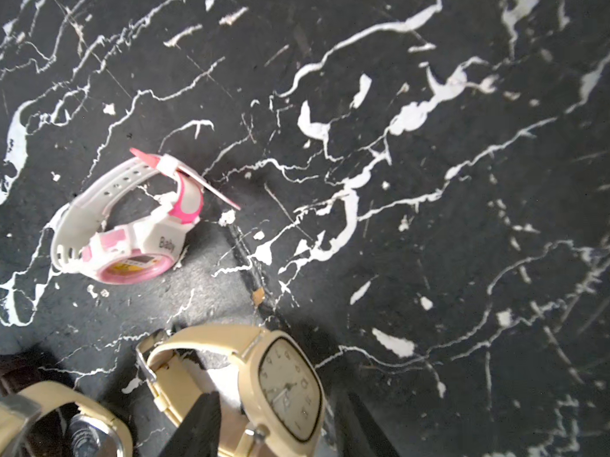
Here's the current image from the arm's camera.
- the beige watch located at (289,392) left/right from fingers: right by 0.2 cm
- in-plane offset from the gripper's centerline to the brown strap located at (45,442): left by 10.6 cm, down by 4.7 cm
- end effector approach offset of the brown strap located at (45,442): 1.6 cm
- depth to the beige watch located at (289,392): 9.6 cm
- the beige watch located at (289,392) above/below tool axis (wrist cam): up by 0.3 cm
